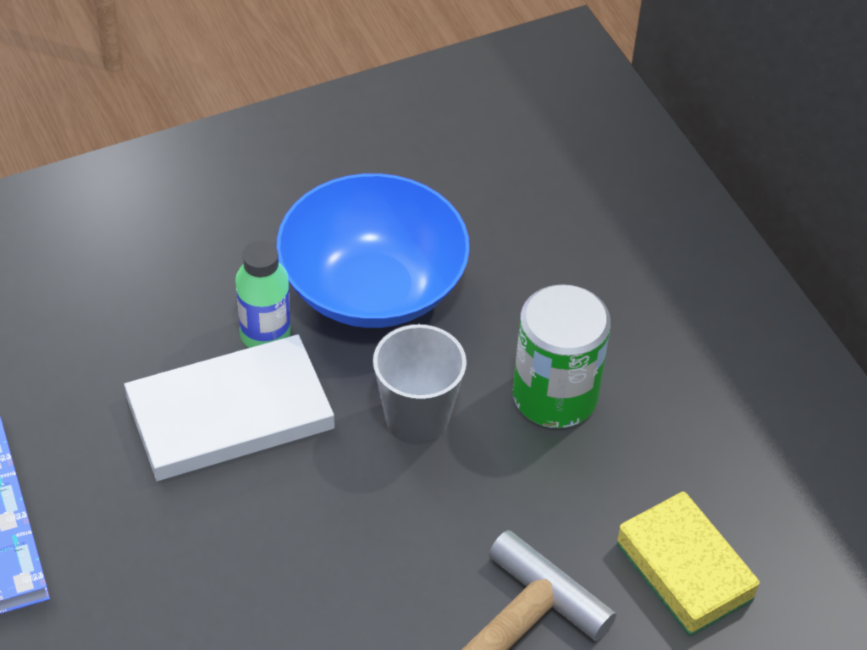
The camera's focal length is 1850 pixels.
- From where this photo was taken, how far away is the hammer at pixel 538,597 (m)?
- 1.45 meters
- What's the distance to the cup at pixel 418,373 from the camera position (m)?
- 1.58 meters
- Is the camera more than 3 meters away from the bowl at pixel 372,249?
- no
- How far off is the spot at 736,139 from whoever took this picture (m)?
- 1.87 meters
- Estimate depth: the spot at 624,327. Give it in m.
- 1.65 meters
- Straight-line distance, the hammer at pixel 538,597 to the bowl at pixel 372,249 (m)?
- 0.40 meters
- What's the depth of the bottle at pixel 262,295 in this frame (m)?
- 1.56 meters
